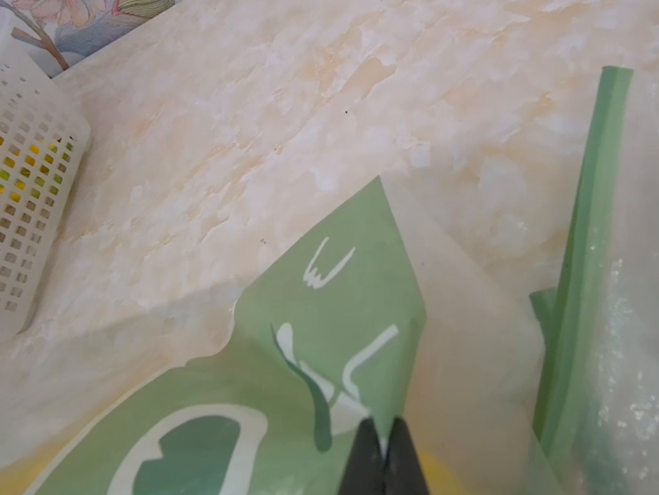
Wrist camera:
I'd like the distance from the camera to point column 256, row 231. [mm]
292
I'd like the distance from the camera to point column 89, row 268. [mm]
369
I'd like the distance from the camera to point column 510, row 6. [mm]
247
